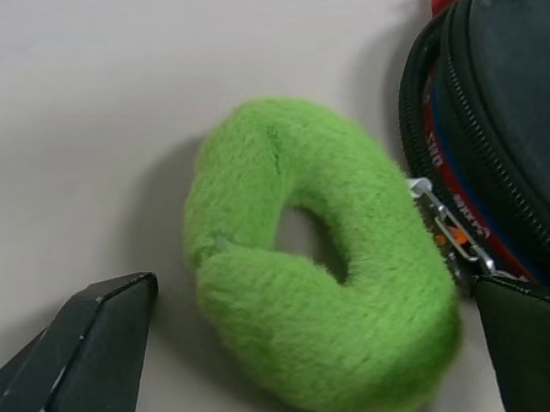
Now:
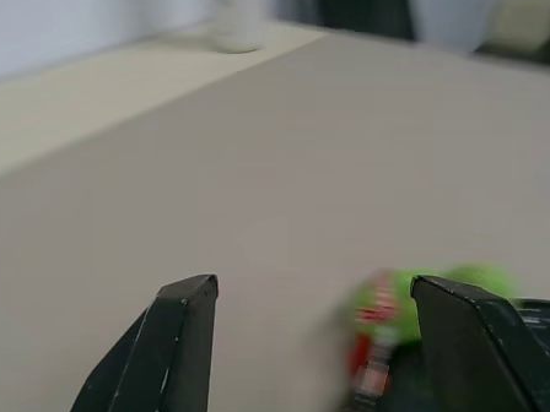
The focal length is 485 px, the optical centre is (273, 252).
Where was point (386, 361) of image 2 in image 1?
moved
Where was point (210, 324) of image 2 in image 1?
on the gripper
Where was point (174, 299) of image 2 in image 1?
on the gripper
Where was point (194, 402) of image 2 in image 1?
on the gripper
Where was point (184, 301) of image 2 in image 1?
on the gripper
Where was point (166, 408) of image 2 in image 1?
on the gripper
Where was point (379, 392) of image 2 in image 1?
moved
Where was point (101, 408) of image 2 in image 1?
on the gripper
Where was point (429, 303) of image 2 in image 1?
on the gripper
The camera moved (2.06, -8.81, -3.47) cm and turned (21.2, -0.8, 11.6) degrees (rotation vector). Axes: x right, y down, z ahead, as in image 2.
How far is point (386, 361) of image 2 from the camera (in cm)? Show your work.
Same point in image 1: it moved, so can't triangulate
Depth: about 21.2 cm
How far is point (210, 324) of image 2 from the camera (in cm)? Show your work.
Same point in image 1: it moves with the camera, so can't triangulate
Depth: about 9.4 cm
